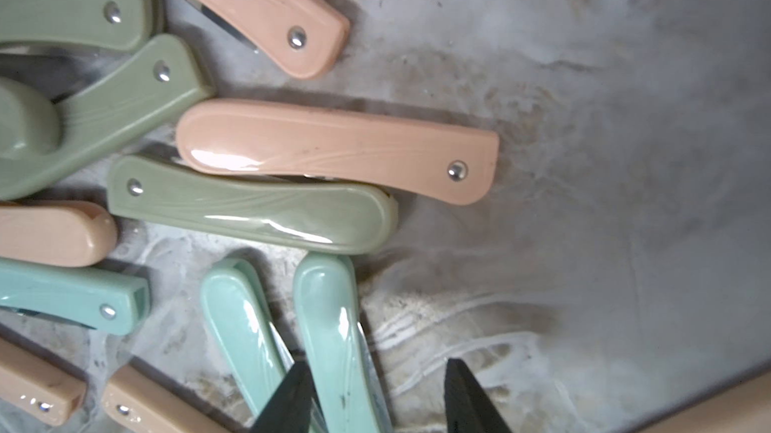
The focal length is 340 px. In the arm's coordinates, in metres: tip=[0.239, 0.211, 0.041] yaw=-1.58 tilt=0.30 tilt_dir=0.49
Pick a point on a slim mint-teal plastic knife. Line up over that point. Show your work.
Slim mint-teal plastic knife: pixel (101, 299)
Spot straight below the gripper: (392, 320)
Gap right in the picture ≈ -0.105 m
Gap up in the picture ≈ 0.006 m
Picture right, in the arm's axes = (cos(yaw), sin(yaw)) = (cos(-1.58), sin(-1.58)) = (-0.009, -1.000)
Picture up, in the arm's axes = (-sin(yaw), cos(yaw)) = (1.000, -0.009)
Move = gap right × picture right + gap up × picture up = -0.105 × (-0.009, -1.000) + 0.006 × (1.000, -0.009) = (0.007, 0.105) m
Target = tip + move = (0.239, 0.211) + (0.007, 0.105) = (0.246, 0.316) m
Distance to move = √(0.007² + 0.105²) = 0.105 m
Lined up already (within 0.02 m)? 0.105 ≥ 0.02, so no
